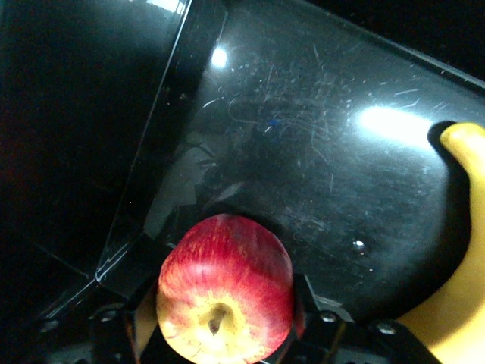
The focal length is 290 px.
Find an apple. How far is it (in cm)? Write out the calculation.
Pixel: (224, 295)
Edges: (158, 288), (292, 288)
Apparent size = 292 − 158 = 134 px
Actual size ≈ 6.4 cm
Distance from the camera = focal length × actual size ÷ apparent size = 290 × 6.4 ÷ 134 = 13.9 cm
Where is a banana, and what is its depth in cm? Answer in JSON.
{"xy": [449, 321], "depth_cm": 15.4}
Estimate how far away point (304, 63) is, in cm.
15.8
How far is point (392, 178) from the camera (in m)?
0.167
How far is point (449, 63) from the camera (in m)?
0.147
